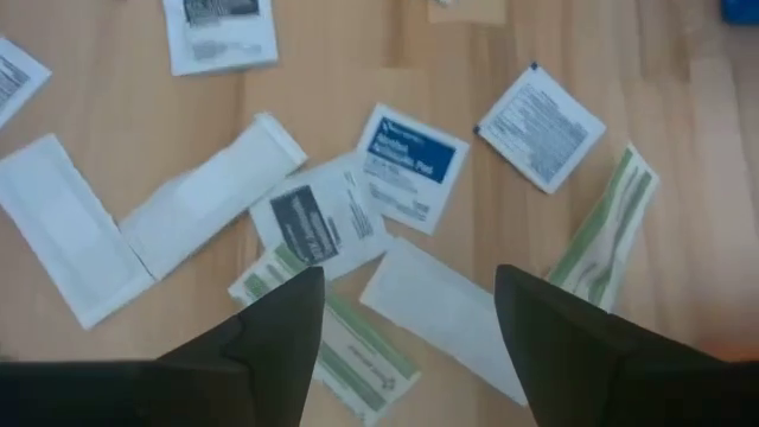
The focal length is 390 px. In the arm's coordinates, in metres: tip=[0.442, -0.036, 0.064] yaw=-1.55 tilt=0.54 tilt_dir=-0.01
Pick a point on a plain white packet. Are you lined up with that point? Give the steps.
Plain white packet: pixel (59, 215)
Going straight down, the gripper lands at: (396, 282)
Gap right in the image ≈ -0.156 m
Gap up in the image ≈ 0.030 m
Image right, in the arm's axes = (cos(yaw), sin(yaw)) = (cos(-1.55), sin(-1.55)) = (0.021, -1.000)
Image up, in the arm's axes = (-sin(yaw), cos(yaw)) = (1.000, 0.021)
Move = gap right × image right + gap up × image up = -0.156 × (0.021, -1.000) + 0.030 × (1.000, 0.021) = (0.027, 0.157) m
New position = tip + move = (0.442, -0.036) + (0.027, 0.157) = (0.469, 0.121) m
Length of the move = √(0.027² + 0.157²) = 0.159 m
Lined up (within 0.02 m)? 0.159 ≥ 0.02, so no
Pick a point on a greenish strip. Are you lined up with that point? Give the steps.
Greenish strip: pixel (349, 318)
Going straight down, the gripper lands at: (396, 282)
Gap right in the image ≈ -0.021 m
Gap up in the image ≈ -0.016 m
Image right, in the arm's axes = (cos(yaw), sin(yaw)) = (cos(-1.55), sin(-1.55)) = (0.021, -1.000)
Image up, in the arm's axes = (-sin(yaw), cos(yaw)) = (1.000, 0.021)
Move = gap right × image right + gap up × image up = -0.021 × (0.021, -1.000) + (-0.016) × (1.000, 0.021) = (-0.016, 0.021) m
New position = tip + move = (0.442, -0.036) + (-0.016, 0.021) = (0.426, -0.015) m
Length of the move = √((-0.016)² + 0.021²) = 0.026 m
Lined up (within 0.02 m)? 0.026 ≥ 0.02, so no
